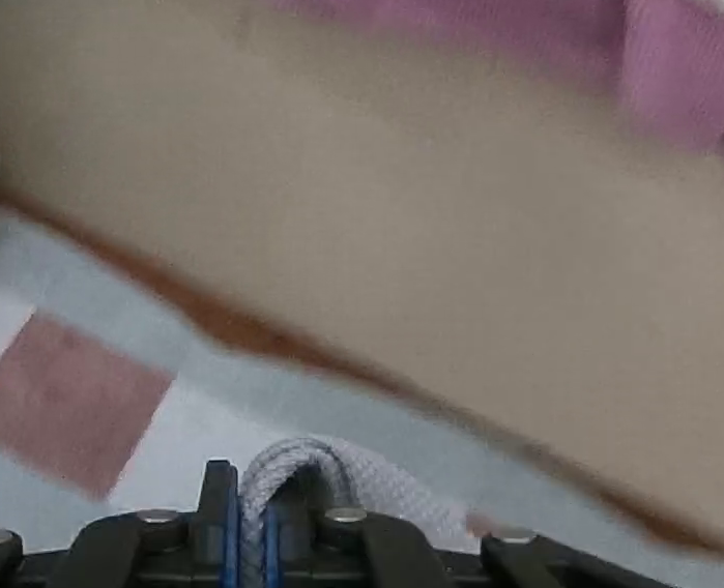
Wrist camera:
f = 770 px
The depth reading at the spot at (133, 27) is 9.6 inches.
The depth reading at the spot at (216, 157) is 11.0 inches.
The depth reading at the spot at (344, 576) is 3.8 inches.
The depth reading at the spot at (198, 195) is 11.6 inches.
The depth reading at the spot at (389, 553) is 3.7 inches.
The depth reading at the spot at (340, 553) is 4.1 inches.
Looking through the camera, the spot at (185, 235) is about 12.3 inches away.
